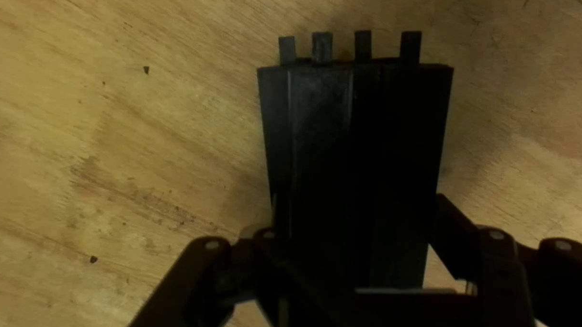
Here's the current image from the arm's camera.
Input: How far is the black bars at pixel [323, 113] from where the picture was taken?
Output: 14.2 cm
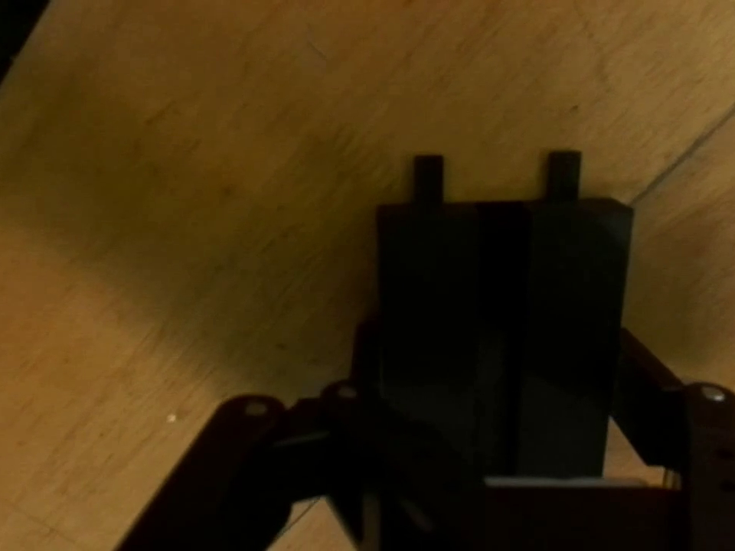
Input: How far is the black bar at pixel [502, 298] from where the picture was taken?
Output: 15.1 cm
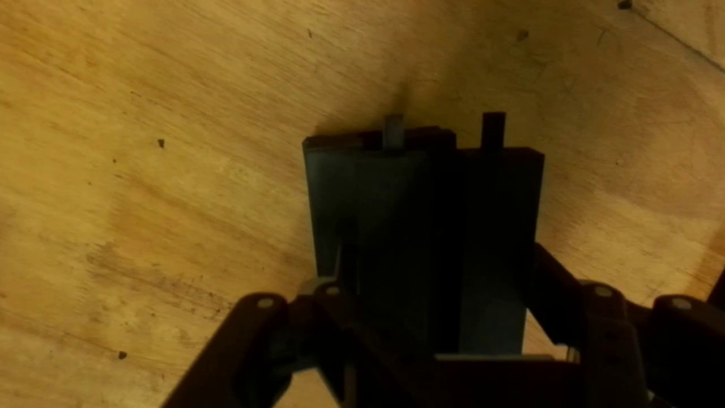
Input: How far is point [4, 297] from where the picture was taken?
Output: 24.8 cm
